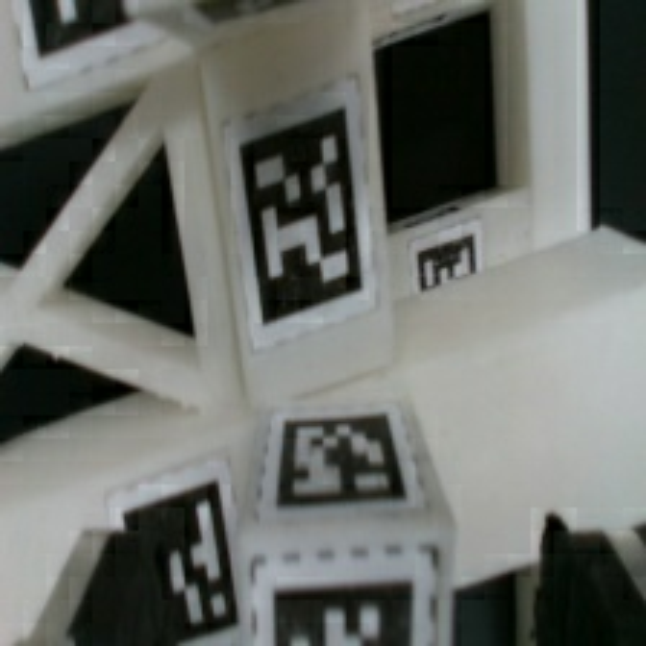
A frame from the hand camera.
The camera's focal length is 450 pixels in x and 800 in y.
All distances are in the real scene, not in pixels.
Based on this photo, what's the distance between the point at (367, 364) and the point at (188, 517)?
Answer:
0.042 m
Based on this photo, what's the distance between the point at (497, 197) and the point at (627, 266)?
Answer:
0.067 m
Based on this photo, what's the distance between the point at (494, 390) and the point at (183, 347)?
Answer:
0.069 m
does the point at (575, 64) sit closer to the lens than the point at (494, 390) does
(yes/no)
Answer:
No
